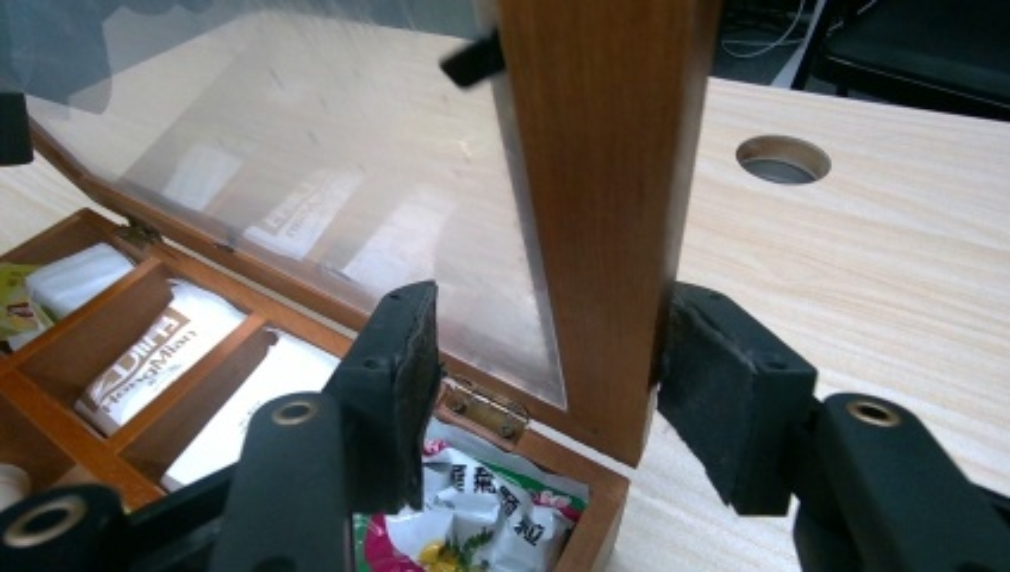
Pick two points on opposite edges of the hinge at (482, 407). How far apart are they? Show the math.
Physical span ≈ 1.1 cm
Edges: (472, 431), (489, 394)
Span in pixels = √((489 - 472)² + (431 - 394)²) = 41 px
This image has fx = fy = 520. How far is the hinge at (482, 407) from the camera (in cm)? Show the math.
Distance from the camera = focal length · physical span / span in pixels = 520 · 1.1 / 41 = 14.0 cm
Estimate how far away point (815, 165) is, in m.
0.30
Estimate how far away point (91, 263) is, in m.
0.21
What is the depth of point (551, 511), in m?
0.13
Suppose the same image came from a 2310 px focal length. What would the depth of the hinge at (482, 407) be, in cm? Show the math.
Distance from the camera = focal length · physical span / span in pixels = 2310 · 1.1 / 41 = 62.0 cm
